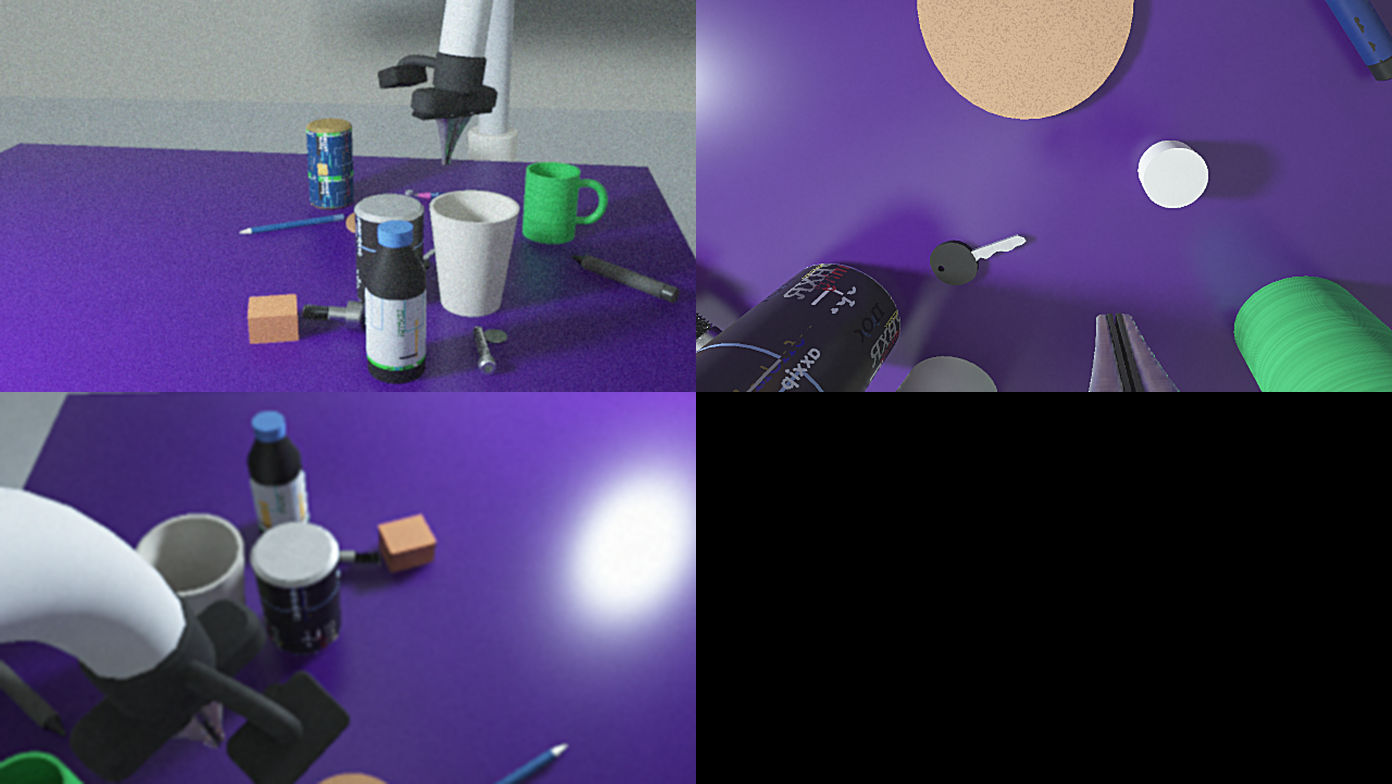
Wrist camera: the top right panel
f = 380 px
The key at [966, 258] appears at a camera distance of 21.7 centimeters.
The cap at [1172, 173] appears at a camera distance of 17.6 centimeters.
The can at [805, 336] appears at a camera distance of 17.6 centimeters.
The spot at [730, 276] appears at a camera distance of 24.1 centimeters.
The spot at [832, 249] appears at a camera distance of 22.7 centimeters.
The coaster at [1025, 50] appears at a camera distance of 17.5 centimeters.
